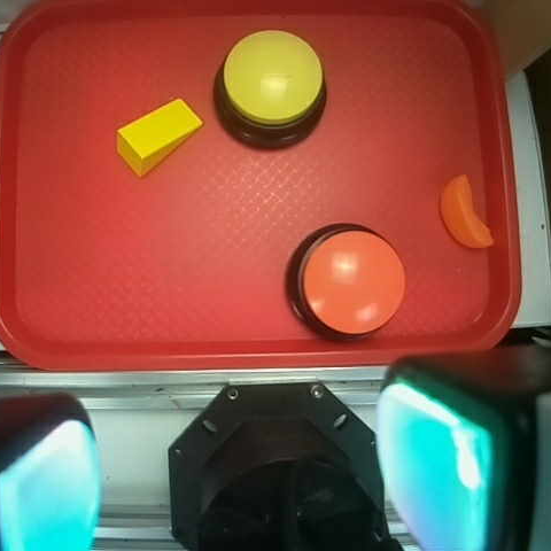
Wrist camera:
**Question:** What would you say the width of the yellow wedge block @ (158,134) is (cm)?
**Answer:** 3.3 centimetres

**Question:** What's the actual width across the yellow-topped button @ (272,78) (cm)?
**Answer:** 7.1 centimetres

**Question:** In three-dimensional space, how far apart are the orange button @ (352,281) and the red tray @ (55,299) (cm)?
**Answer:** 21.4 centimetres

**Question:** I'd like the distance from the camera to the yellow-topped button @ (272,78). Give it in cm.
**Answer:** 26.0 centimetres

